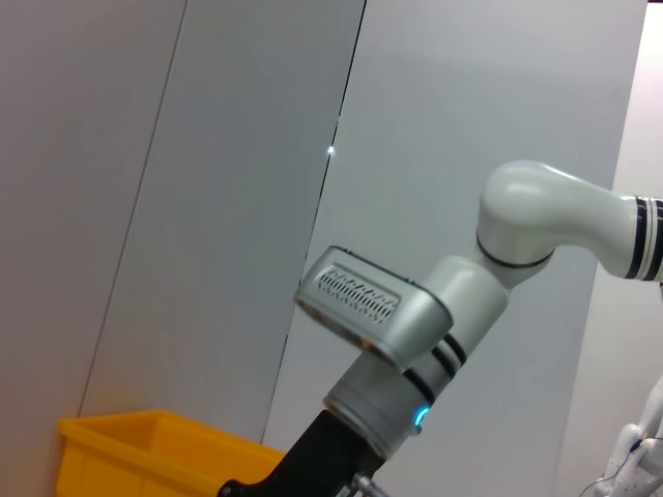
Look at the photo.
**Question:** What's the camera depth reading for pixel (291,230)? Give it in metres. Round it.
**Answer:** 0.90 metres

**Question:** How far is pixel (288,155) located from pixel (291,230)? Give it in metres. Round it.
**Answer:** 0.11 metres

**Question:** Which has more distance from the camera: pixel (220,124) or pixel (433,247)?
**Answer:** Pixel (433,247)

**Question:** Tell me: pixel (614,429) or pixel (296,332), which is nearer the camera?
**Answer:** Pixel (296,332)

